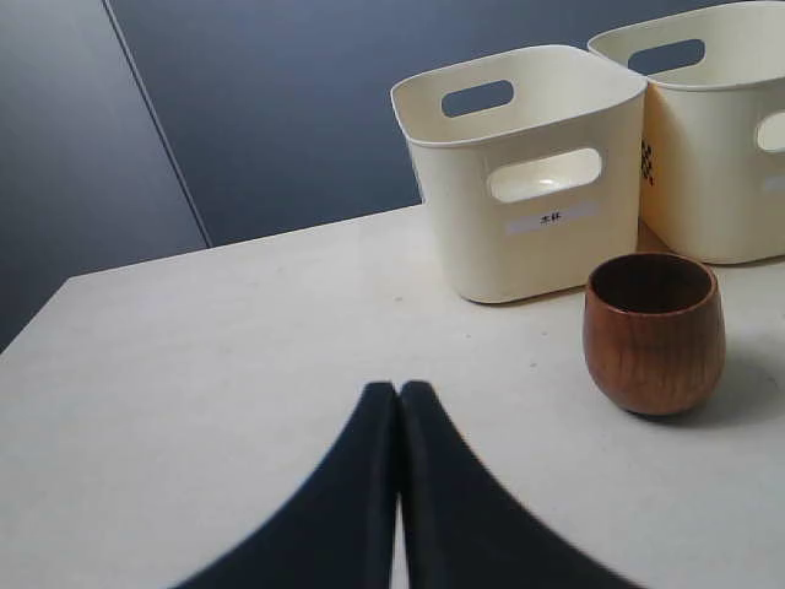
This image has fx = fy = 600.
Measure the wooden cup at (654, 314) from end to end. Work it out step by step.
Real size ~ 10.4 cm
Opposite edges: (654, 252), (654, 419)
Apparent size = 419 - 252 = 167 px
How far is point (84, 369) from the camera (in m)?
0.568
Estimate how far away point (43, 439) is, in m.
0.487
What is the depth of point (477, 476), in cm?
8.2
